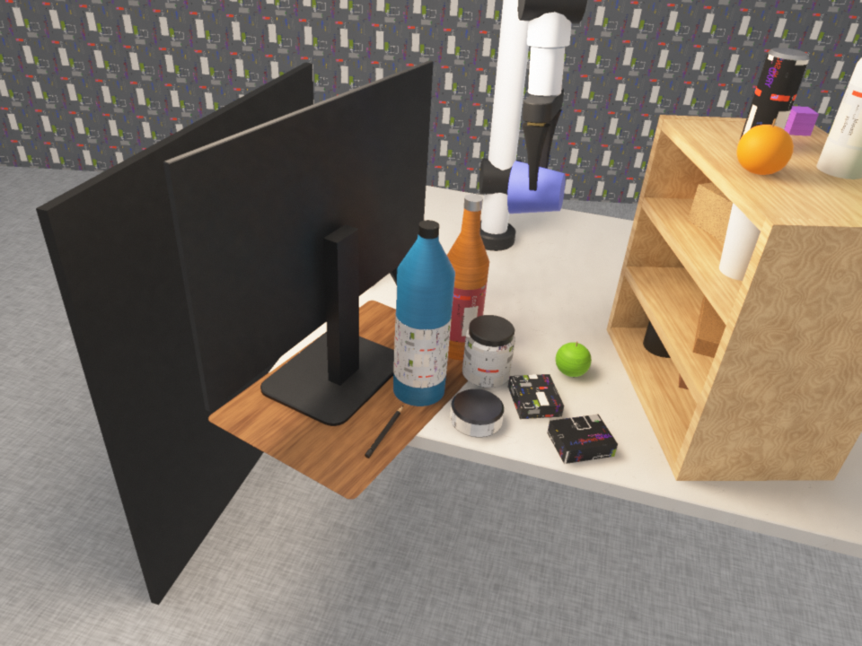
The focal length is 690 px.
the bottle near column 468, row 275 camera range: 114.3 cm.
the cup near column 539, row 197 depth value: 108.3 cm.
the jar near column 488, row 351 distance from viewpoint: 113.2 cm.
